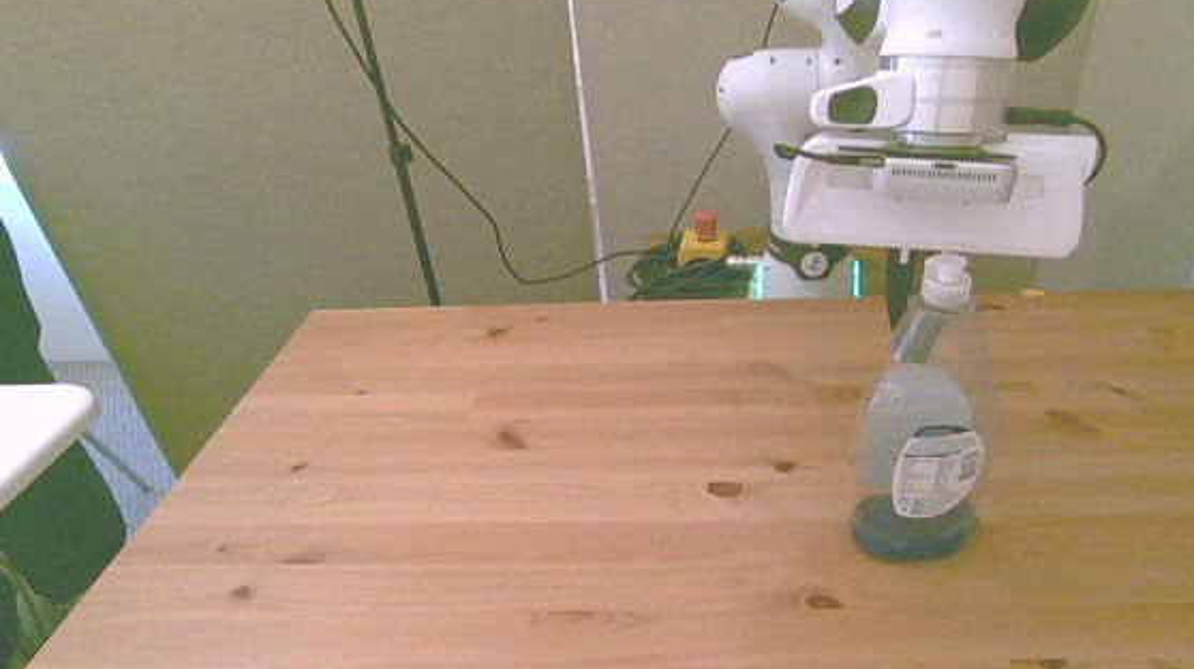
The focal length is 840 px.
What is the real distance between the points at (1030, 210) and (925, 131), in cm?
9.3
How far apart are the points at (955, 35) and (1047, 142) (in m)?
0.096
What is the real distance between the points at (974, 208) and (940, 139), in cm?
5.4
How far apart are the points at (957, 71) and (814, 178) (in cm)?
11.2
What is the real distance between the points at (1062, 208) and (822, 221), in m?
0.156
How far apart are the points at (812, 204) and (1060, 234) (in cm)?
16.5
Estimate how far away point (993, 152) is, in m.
0.548
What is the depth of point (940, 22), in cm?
51.0
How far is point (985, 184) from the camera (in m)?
0.558
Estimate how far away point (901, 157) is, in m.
0.556
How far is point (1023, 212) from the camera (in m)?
0.557
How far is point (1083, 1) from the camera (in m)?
0.593
